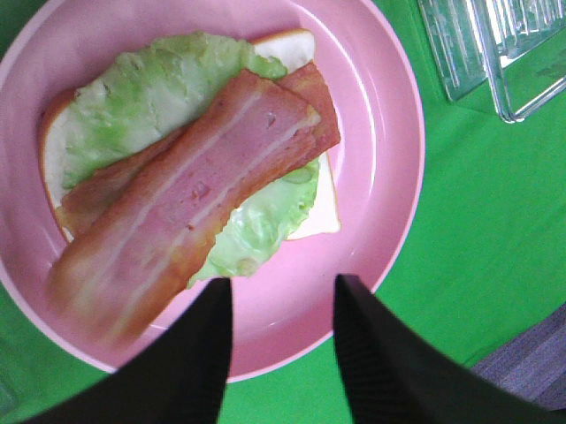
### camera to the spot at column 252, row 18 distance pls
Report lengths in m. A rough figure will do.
Around 0.20m

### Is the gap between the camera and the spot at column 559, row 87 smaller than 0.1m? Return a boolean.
False

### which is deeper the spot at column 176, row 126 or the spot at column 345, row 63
The spot at column 345, row 63

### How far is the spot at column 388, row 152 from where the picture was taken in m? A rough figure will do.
Around 0.25m

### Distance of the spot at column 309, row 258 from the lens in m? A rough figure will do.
Around 0.26m

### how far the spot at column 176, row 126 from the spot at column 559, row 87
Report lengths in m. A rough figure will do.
Around 0.22m

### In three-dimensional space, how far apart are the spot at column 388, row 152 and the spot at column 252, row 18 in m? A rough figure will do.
Around 0.10m

